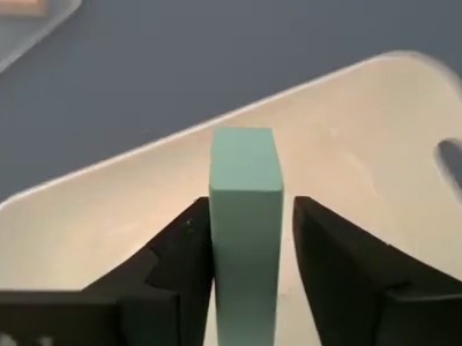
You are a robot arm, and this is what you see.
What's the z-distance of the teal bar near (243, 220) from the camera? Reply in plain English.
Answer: Maybe 7.7 centimetres.
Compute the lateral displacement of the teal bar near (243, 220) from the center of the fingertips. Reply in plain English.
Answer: From here, 0.5 centimetres to the left.
